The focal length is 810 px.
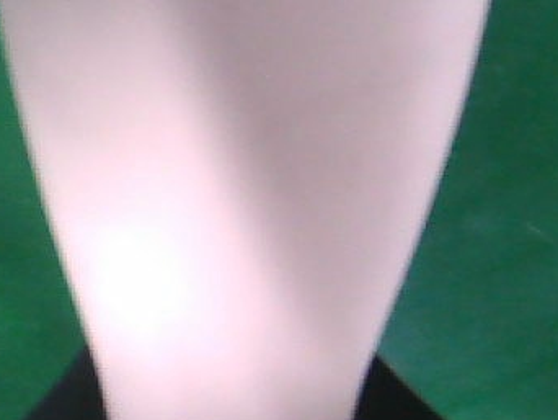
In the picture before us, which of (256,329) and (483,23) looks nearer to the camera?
(256,329)

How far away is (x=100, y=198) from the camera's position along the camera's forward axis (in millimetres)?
78

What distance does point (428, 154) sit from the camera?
84 millimetres

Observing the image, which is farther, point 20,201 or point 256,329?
point 20,201

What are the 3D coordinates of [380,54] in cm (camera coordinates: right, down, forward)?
(0.9, -1.4, 7.4)

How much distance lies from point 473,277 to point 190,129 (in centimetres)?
11.5

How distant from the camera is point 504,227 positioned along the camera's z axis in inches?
6.56

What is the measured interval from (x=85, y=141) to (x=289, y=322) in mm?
26

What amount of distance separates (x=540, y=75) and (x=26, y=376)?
12.7cm

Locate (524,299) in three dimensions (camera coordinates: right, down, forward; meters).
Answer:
(0.053, 0.019, 0.182)

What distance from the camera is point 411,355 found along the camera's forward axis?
0.19 m

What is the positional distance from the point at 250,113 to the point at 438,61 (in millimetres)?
24

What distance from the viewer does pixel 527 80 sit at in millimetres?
148

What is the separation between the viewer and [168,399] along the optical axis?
0.08m

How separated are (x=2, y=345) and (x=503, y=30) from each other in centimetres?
12.3

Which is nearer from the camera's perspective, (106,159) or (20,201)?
(106,159)

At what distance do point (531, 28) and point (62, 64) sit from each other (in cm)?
9.5

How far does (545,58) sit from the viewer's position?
0.15 meters

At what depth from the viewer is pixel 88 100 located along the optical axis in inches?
2.95

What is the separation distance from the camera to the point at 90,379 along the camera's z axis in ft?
0.32

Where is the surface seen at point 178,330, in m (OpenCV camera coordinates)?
(-0.010, 0.012, 0.079)
